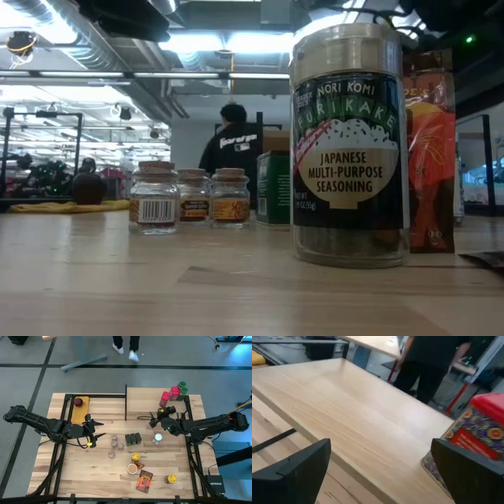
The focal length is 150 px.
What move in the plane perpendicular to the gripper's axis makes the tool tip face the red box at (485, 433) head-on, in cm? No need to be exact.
7 cm to the right / 1 cm up
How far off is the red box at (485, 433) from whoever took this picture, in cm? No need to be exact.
10 cm
